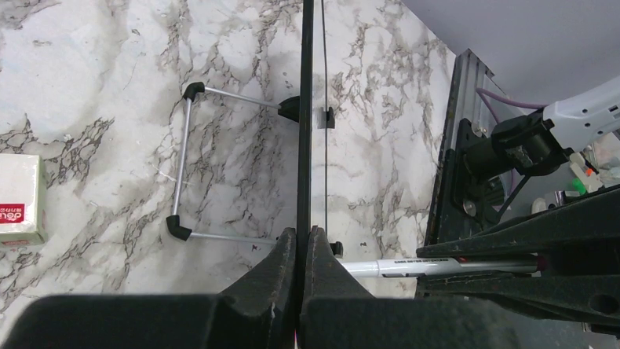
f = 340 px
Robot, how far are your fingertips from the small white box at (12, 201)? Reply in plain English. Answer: The small white box at (12, 201) is located 20 centimeters from the end effector's fingertips.
